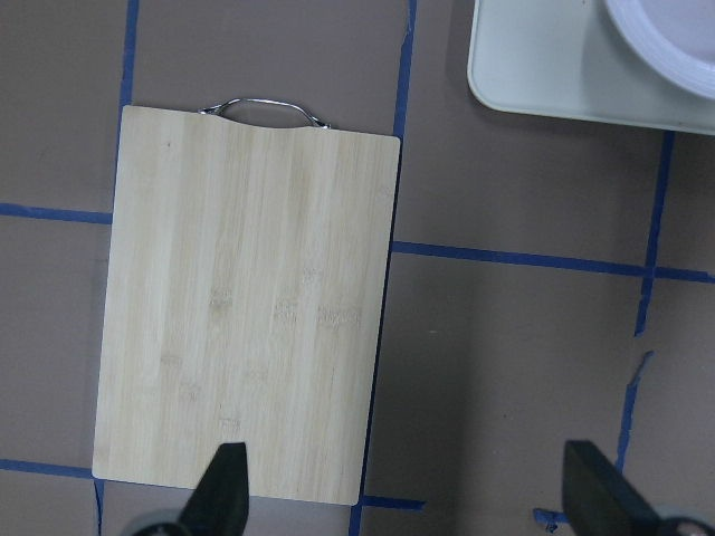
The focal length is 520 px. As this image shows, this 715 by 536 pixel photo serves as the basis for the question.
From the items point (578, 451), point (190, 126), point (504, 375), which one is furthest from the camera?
point (504, 375)

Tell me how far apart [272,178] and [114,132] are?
14.7 cm

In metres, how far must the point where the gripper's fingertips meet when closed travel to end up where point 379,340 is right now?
0.31

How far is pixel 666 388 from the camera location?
1.561 feet

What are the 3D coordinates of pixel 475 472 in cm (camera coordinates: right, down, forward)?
(10.7, 18.9, 48.4)

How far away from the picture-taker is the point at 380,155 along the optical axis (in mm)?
451

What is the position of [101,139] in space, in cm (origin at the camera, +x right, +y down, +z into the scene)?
(-22.9, -11.6, 45.8)

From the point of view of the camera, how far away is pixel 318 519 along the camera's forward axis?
0.49m

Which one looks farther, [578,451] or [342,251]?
[342,251]

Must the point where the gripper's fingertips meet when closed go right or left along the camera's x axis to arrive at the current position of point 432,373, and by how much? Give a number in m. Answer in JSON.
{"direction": "right", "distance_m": 0.054}

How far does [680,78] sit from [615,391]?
0.28m

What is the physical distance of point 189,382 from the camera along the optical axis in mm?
463

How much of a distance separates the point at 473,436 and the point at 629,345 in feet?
0.54

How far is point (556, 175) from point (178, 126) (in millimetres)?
336

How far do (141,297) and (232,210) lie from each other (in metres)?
0.11

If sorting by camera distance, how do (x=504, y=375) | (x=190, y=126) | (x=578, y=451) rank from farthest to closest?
1. (x=504, y=375)
2. (x=190, y=126)
3. (x=578, y=451)

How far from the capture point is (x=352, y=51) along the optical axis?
455 millimetres

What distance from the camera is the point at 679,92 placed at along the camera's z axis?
0.46m

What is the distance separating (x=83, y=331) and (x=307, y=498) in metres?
0.26

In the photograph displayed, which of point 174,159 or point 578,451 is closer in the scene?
point 578,451

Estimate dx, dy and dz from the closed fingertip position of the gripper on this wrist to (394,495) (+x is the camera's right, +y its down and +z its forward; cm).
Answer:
(2.0, 15.4, 32.5)

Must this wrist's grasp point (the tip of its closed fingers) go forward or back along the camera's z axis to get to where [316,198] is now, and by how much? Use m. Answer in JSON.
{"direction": "forward", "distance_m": 0.291}

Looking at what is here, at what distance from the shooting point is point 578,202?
0.47 meters

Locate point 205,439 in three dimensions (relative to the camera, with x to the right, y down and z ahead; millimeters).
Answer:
(-140, 153, 467)

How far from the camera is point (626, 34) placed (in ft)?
1.40

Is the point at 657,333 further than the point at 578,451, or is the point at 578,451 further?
the point at 657,333

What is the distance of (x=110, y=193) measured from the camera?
0.46 m
